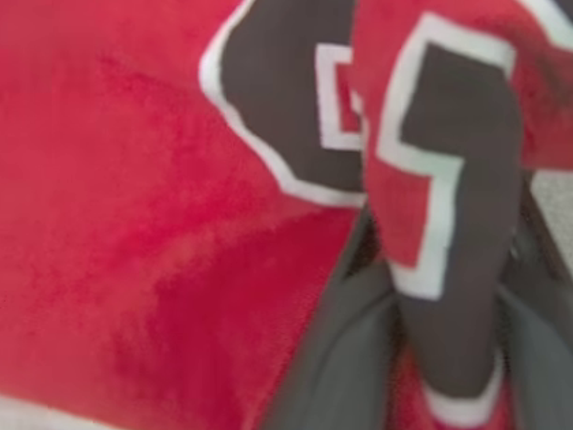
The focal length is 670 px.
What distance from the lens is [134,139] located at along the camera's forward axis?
151mm

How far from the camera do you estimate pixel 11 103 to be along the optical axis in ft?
0.52

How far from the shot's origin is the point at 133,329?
0.491 ft

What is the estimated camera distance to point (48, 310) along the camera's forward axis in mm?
154

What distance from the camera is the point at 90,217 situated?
0.15 meters

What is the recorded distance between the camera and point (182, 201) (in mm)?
149

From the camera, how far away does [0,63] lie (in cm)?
15.6

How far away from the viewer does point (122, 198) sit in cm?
15.2

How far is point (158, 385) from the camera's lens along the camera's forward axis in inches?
5.80
